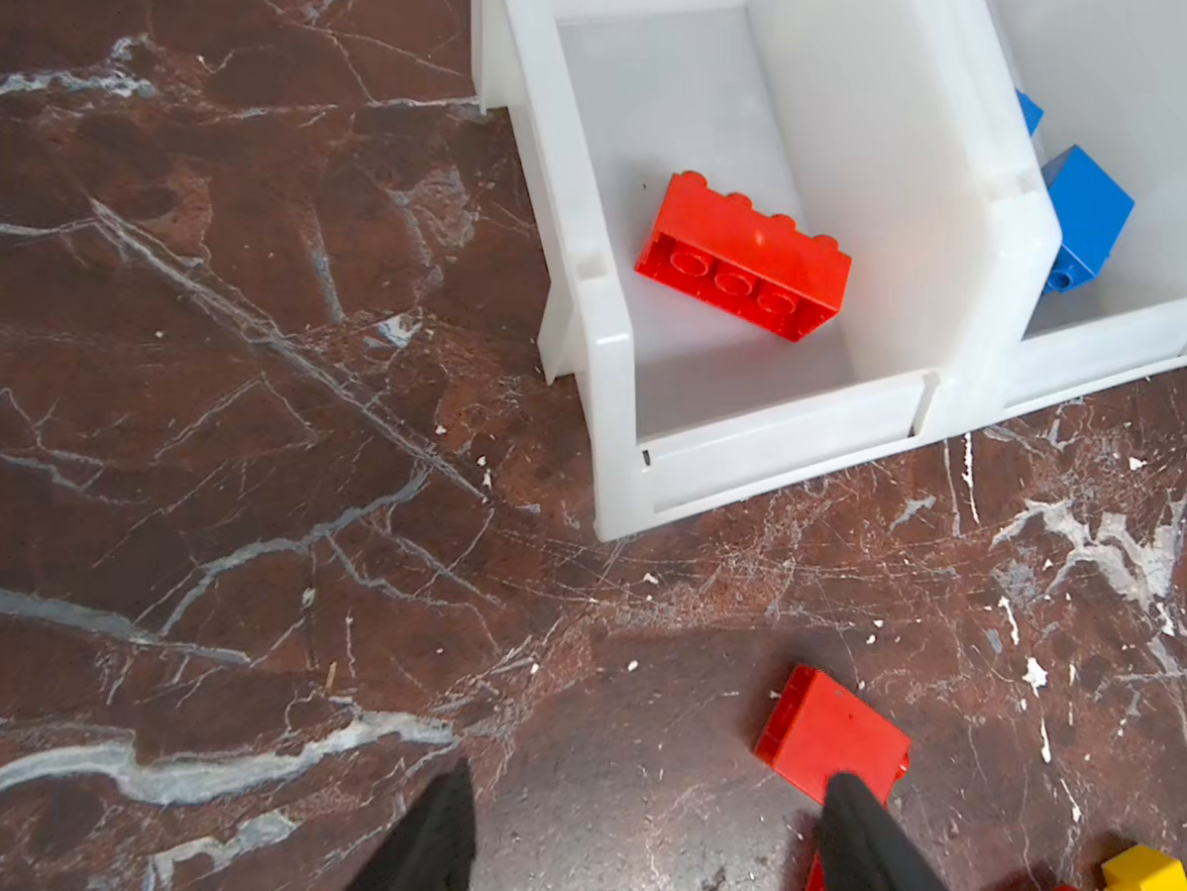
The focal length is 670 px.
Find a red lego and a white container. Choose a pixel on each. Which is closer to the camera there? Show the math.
Red lego: pixel (739, 259), depth ≈ 20.6 cm
White container: pixel (732, 20), depth ≈ 25.7 cm
Compare the depths: 20.6 < 25.7
Closer to the camera: red lego
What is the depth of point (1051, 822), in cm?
23.8
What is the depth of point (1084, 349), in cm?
22.2
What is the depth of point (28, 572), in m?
0.179
